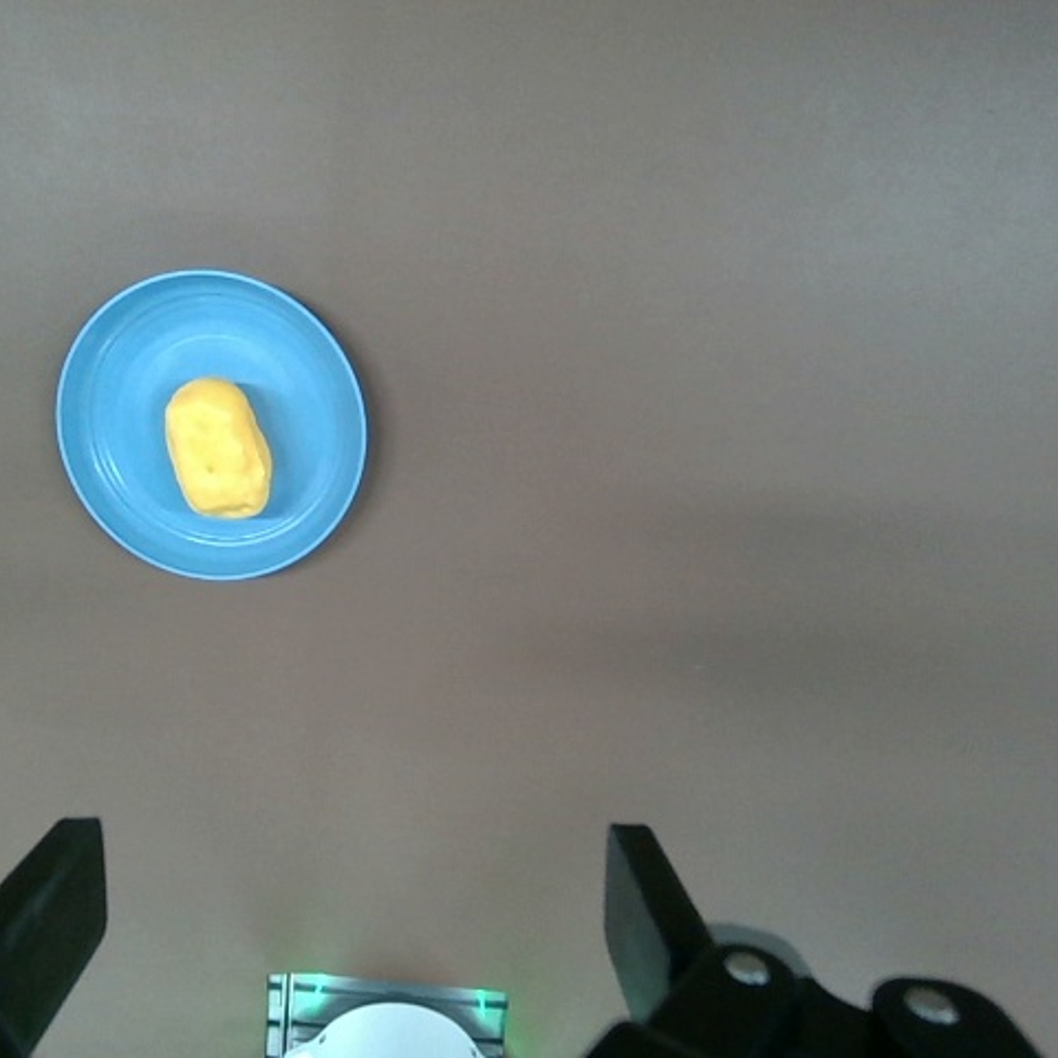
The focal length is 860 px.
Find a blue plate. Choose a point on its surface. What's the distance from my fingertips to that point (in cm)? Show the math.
Where the fingertips would meet: pixel (363, 843), depth ≈ 16.4 cm
Blue plate: pixel (177, 329), depth ≈ 54.1 cm
Forward = object depth - fingertip depth = 54.1 - 16.4 = 37.7 cm
Right of the fingertips ≈ -14.3 cm
Down from the fingertips ≈ -18.9 cm
Total distance = sqrt(forward^2 + right^2 + down^2) = sqrt(37.7^2 + (-14.3)^2 + (-18.9)^2) = 44.5 cm
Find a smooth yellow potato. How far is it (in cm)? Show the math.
Pixel: (217, 441)
Edge pixels: (195, 380), (240, 516)
Size in the image = sqrt((240 - 195)^2 + (516 - 380)^2) = 143 px
Real size ≈ 8.7 cm
Depth = focal length * real size / size in the image = 860 * 8.7 / 143 = 52.3 cm
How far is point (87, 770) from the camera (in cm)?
64.2
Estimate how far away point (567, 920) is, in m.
0.667
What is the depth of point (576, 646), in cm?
60.2
